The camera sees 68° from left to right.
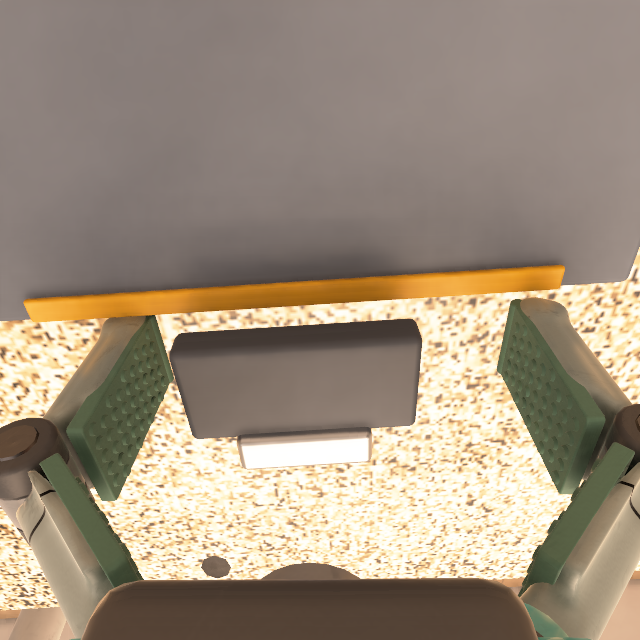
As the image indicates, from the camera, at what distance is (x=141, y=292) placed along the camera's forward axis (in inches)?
4.80

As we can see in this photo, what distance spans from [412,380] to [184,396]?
5.6 cm

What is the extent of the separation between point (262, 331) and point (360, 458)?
0.146ft

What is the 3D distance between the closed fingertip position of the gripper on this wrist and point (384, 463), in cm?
13.5

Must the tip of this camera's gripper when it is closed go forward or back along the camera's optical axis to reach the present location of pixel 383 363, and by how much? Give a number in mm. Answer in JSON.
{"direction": "back", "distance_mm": 23}

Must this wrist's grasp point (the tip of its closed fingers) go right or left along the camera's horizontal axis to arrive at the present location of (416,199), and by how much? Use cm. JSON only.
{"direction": "right", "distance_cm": 2.0}

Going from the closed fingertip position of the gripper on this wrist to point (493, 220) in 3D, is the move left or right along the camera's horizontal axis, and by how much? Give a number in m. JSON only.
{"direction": "right", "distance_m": 0.039}

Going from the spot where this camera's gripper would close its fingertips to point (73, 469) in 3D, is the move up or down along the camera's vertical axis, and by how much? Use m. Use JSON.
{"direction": "down", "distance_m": 0.026}

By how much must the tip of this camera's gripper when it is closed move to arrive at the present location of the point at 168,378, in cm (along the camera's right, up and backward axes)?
(-4.8, -1.2, -0.4)

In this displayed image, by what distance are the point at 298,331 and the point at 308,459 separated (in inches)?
1.46

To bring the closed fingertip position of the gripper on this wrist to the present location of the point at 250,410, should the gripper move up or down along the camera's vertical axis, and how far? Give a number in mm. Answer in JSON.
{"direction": "down", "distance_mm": 18}

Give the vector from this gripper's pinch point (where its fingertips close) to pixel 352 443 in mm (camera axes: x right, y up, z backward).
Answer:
(5, -27, 12)

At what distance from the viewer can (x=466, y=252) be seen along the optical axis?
0.395 ft

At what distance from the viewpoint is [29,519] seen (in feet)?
0.29

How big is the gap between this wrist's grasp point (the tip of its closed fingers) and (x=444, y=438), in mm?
130

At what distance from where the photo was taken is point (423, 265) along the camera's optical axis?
0.12 metres

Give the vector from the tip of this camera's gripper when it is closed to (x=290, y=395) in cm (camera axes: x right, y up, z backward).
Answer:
(-1.1, -1.3, 1.8)

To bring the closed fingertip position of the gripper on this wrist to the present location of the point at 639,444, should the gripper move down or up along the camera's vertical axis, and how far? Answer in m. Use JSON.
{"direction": "down", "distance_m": 0.017}

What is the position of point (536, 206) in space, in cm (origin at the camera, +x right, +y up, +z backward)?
(5.2, 2.7, -11.4)

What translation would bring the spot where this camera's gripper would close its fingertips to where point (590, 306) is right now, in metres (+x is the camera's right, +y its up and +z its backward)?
(0.109, 0.011, -0.060)
